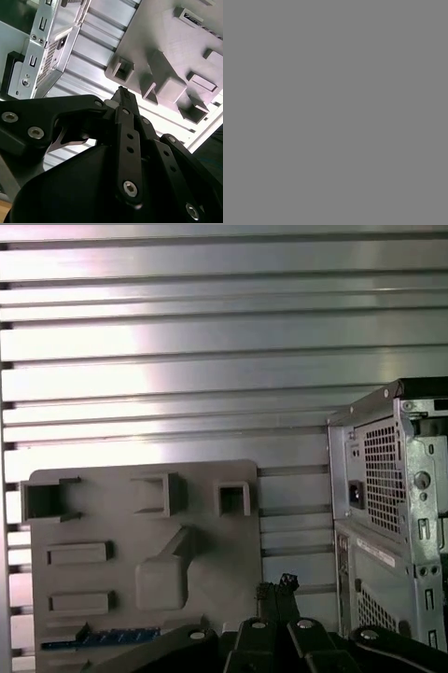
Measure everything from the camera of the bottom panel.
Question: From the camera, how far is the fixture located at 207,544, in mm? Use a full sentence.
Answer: The fixture located at 207,544 sits 358 millimeters from the camera.

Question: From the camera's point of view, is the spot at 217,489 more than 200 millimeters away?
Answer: yep

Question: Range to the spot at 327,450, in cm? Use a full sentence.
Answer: The distance between the lens and the spot at 327,450 is 36.5 centimeters.

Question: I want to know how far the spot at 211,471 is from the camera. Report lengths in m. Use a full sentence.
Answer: The spot at 211,471 lies at roughly 0.362 meters from the camera.

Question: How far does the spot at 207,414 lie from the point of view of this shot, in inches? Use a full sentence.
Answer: The estimated depth of the spot at 207,414 from the camera is 14.6 inches.

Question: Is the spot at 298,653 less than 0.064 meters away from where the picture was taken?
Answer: nope

